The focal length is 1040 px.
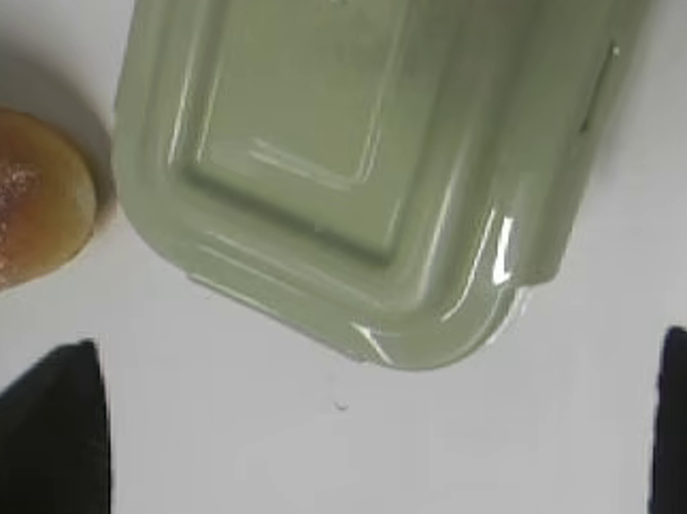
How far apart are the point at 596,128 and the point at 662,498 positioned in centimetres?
9.4

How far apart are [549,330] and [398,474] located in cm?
6.3

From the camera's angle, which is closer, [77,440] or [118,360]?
[77,440]

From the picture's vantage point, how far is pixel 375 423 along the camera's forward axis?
29.0cm

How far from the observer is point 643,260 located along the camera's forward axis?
0.24 metres

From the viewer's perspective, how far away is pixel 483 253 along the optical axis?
0.20 meters

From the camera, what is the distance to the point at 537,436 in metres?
0.27

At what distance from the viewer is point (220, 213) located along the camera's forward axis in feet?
0.73

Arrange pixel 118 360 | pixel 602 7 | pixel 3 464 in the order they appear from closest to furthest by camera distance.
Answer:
pixel 3 464 → pixel 602 7 → pixel 118 360

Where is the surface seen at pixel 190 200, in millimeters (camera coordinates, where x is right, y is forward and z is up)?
(-33, 226, 12)

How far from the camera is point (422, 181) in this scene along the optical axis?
0.20 metres

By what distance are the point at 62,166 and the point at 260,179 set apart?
0.10 m

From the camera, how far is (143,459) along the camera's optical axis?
33.4cm

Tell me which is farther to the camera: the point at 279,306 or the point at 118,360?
the point at 118,360

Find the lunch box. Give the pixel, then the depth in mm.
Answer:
[394,20], 195 mm

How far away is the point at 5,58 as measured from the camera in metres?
0.32

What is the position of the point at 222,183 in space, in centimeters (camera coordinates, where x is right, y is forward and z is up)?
(-2.6, 22.1, 1.6)

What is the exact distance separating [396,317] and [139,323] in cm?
13.3
